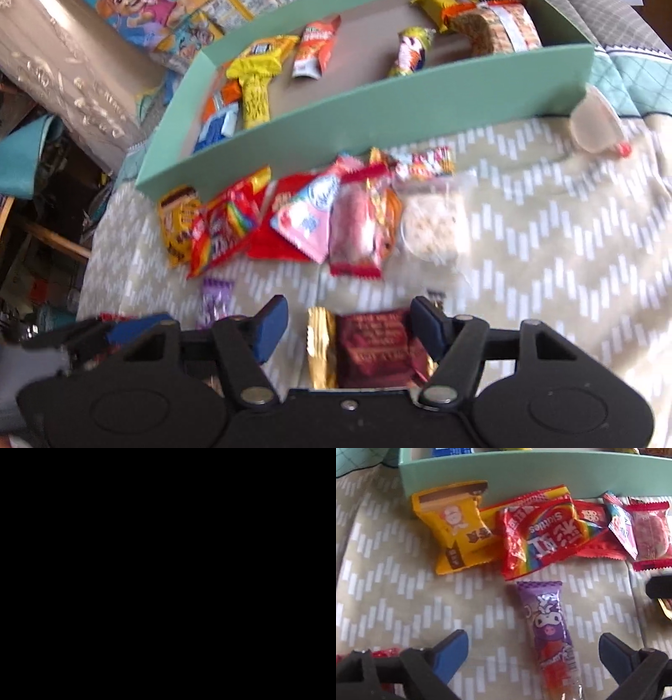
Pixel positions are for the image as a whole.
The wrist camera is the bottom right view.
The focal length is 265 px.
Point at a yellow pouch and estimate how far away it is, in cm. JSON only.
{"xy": [454, 533], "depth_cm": 17.5}
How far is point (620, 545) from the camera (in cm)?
21.0
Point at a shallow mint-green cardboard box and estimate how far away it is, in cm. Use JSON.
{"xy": [557, 475], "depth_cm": 21.3}
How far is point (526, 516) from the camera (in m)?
0.189
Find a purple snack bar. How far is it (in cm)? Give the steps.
Position in the image: (554, 646)
Endpoints: (534, 646), (570, 639)
Apparent size = √((570 − 534)² + (646 − 639)²) = 37 px
Physical size ≈ 2.4 cm
Depth = focal length × physical size / apparent size = 265 × 2.4 / 37 = 17.2 cm
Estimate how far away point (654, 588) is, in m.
0.159
